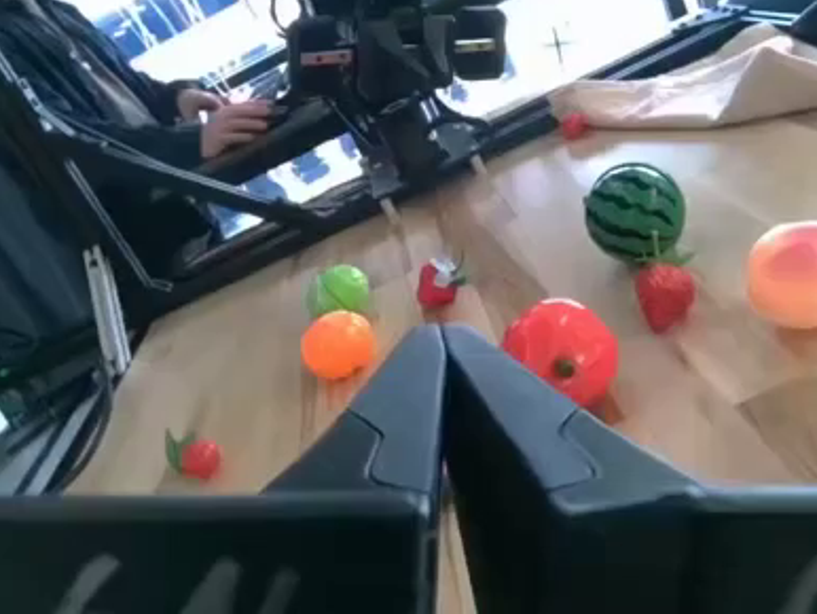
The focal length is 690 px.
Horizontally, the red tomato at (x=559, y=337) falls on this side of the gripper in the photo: right
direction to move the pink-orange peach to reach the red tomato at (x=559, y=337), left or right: left
